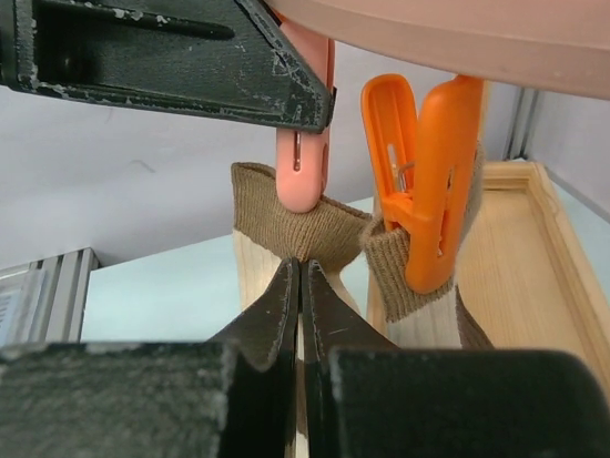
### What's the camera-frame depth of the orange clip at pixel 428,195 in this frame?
Roughly 0.109 m from the viewpoint.

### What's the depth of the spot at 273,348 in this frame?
Roughly 0.076 m from the viewpoint.

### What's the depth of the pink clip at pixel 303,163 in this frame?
Roughly 0.139 m from the viewpoint.

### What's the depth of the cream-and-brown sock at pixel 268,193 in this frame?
Roughly 0.159 m from the viewpoint.

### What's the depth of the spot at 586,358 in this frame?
Roughly 0.436 m from the viewpoint.

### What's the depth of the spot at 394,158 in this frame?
Roughly 0.123 m from the viewpoint.

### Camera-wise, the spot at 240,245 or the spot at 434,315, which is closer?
It looks like the spot at 434,315 is nearer.

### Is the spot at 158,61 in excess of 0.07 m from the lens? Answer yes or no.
Yes

